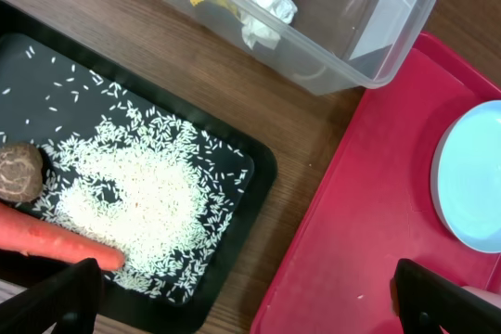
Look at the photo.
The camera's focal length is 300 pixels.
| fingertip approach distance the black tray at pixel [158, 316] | 12.0 centimeters |
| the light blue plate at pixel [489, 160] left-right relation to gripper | right |
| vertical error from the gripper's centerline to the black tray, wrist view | 17.8 centimeters down |
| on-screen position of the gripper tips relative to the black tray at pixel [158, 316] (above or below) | above |
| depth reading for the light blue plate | 38.0 centimeters |
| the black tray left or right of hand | left |
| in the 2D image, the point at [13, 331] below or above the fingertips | below |
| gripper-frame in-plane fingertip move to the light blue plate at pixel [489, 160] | 30.6 centimeters right, 8.7 centimeters down |
